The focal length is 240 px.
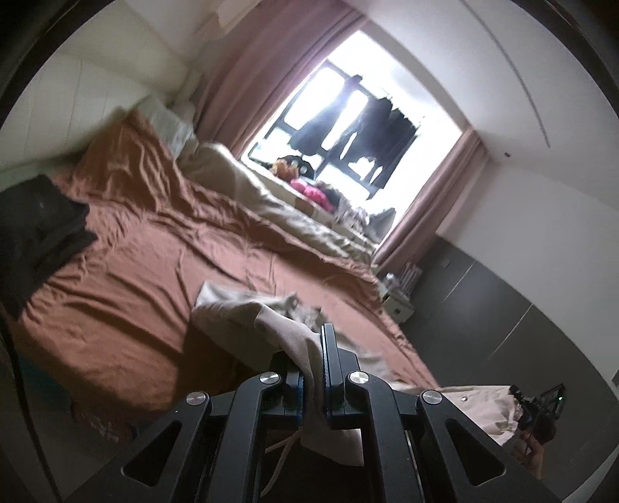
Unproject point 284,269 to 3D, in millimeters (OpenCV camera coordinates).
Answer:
(-113, 6, 986)

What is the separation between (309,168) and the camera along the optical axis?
2.347 metres

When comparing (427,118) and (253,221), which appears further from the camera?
(427,118)

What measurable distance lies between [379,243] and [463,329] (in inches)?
47.97

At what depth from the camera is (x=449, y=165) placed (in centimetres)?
186.6

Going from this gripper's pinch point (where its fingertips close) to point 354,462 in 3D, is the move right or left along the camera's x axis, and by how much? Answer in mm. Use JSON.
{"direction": "right", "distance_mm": 19}

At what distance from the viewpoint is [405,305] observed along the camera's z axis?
202.7 cm

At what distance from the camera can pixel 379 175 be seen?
7.679 feet

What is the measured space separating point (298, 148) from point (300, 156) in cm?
17.2

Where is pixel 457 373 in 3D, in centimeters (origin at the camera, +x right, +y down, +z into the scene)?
(113.5, 81.8, 146.3)

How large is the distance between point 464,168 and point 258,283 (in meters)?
2.410

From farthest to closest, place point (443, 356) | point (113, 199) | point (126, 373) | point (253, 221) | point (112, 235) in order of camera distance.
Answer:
1. point (443, 356)
2. point (253, 221)
3. point (113, 199)
4. point (112, 235)
5. point (126, 373)

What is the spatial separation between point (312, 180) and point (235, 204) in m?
1.325

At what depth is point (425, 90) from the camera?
1.619 m

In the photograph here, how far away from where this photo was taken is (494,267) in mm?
1577

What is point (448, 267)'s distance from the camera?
1991 mm

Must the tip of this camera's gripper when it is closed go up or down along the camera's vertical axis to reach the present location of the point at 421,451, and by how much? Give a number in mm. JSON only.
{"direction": "down", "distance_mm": 22}

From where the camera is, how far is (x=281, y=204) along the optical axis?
1.411 meters

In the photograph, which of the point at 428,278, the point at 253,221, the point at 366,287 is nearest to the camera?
the point at 253,221

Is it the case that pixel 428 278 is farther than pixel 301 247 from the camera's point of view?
Yes

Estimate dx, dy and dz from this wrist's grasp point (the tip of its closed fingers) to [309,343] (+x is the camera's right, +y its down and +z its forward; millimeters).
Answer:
(-1, -4, -35)

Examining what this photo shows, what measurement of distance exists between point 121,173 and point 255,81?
1.184 metres

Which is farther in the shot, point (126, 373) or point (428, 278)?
point (428, 278)

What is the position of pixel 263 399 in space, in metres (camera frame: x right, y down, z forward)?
(-0.016, 0.044, 0.071)

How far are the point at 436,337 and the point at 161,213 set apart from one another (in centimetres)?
209.2

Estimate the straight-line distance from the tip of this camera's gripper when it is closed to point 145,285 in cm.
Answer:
45.2

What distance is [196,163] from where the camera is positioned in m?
1.054
